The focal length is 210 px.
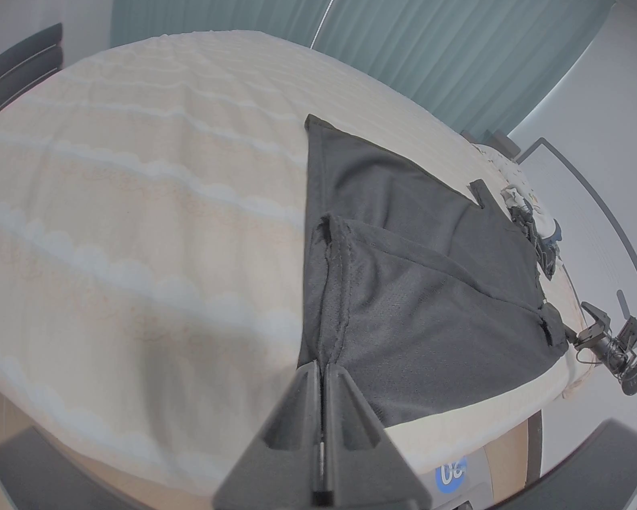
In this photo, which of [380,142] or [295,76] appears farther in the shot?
[295,76]

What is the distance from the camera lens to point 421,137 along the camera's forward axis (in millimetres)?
473

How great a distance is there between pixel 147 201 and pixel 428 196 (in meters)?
0.292

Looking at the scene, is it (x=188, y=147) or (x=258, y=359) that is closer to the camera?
(x=258, y=359)

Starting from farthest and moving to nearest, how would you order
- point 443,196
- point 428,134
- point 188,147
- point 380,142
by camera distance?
point 428,134 > point 380,142 > point 443,196 > point 188,147

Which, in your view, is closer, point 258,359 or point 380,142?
point 258,359

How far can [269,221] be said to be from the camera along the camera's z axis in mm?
138

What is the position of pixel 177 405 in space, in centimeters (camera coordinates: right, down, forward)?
(-6.0, 6.3, 6.5)

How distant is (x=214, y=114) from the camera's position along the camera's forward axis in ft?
0.591

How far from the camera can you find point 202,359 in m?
0.080

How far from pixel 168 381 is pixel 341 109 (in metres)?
0.420

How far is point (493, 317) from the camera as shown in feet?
0.589

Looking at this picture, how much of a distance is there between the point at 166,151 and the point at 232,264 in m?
0.112

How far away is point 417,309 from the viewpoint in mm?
139

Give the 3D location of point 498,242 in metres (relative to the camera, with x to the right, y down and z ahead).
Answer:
(0.322, -0.025, 0.302)

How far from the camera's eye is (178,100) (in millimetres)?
171

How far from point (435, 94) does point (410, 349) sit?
1.828m

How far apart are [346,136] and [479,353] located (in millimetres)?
273

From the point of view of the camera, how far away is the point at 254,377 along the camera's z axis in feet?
0.281

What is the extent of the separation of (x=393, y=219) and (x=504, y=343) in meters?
0.184

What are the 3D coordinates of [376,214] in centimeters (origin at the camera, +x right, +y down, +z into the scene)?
(5.0, -3.5, 17.5)

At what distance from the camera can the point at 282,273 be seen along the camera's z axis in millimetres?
121

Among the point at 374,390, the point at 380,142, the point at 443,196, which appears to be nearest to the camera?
the point at 374,390
